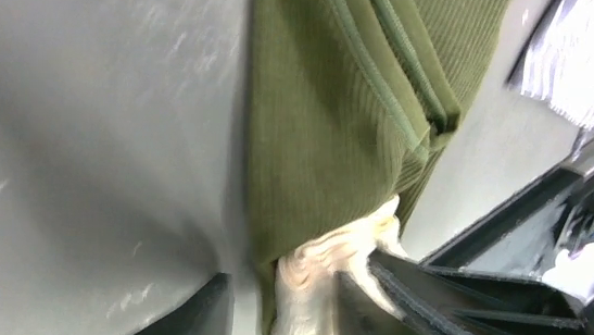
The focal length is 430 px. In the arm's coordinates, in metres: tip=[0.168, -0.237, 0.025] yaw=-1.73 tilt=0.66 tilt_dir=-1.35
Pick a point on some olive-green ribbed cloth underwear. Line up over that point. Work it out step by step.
Olive-green ribbed cloth underwear: at (373, 56)
Where the gripper would land: (280, 282)
Error right in the image: about 0.027 m
Error up in the image: about 0.073 m
Image right, in the arm's axes = (cos(yaw), sin(yaw)) = (cos(-1.73), sin(-1.73)) = (-0.159, -0.987)
Image up, in the arm's axes = (-sin(yaw), cos(yaw)) = (0.987, -0.159)
Move = error right * image right + error up * image up = 0.027 * (-0.159, -0.987) + 0.073 * (0.987, -0.159) = (0.068, -0.038) m
New position = tip + move = (0.168, -0.237) + (0.068, -0.038) = (0.236, -0.275) m
Distance to move = sqrt(0.068^2 + (-0.038)^2) = 0.078 m
Lined up already (within 0.02 m)? 0.078 >= 0.02, so no
